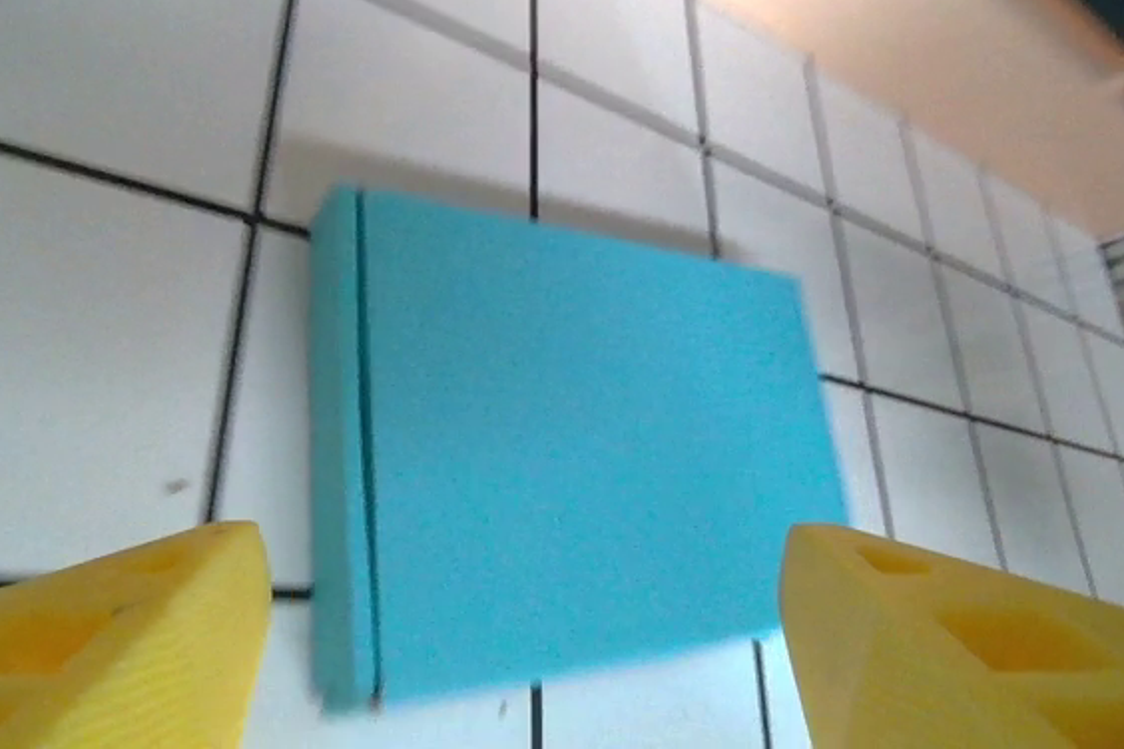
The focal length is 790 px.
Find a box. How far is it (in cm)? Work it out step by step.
Location: (574, 453)
Edges: (574, 231), (579, 671)
Apparent size = sqrt((579 - 574)^2 + (671 - 231)^2) = 440 px
True size: about 13.1 cm
Distance from the camera = focal length * true size / apparent size = 790 * 13.1 / 440 = 23.5 cm
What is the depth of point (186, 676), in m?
0.074
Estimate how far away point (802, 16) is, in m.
0.430
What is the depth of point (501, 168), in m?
0.291
